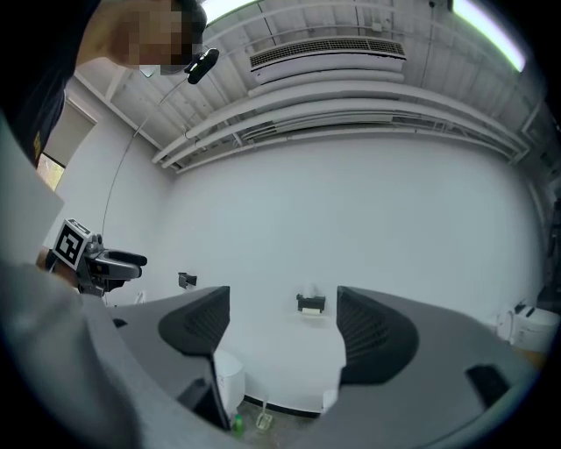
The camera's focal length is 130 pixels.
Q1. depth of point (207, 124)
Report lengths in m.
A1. 0.970 meters

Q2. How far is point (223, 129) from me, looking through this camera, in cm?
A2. 106.5 centimeters

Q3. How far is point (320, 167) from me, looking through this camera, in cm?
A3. 102.1 centimeters

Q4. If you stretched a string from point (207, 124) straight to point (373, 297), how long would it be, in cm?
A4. 151.4 centimeters

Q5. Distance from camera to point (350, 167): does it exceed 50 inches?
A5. No

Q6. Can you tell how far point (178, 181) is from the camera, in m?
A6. 1.707 meters

